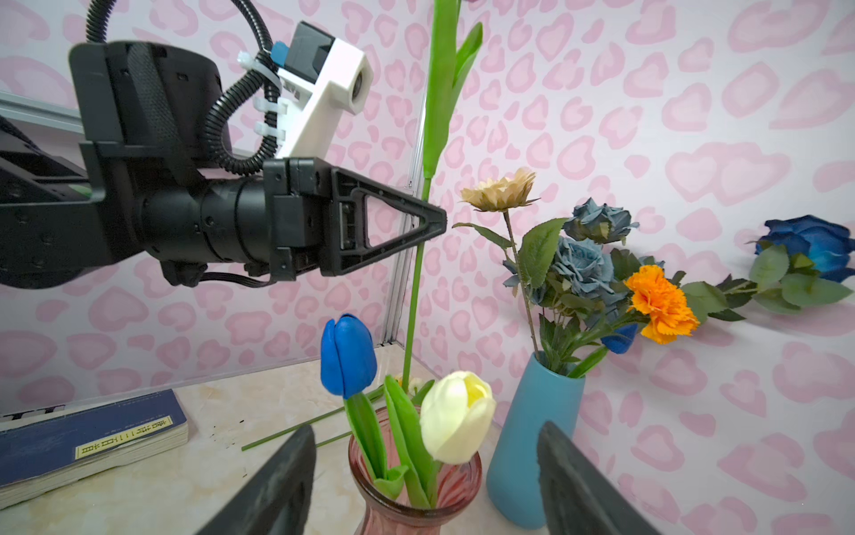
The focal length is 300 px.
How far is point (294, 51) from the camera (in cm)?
18.4
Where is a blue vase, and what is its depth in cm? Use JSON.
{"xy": [547, 398], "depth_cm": 38.5}
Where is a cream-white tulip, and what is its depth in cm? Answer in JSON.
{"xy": [458, 405], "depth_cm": 12.7}
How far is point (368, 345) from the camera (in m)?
0.17
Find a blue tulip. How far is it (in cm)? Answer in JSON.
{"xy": [348, 359], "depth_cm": 15.9}
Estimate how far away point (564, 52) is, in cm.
56.2
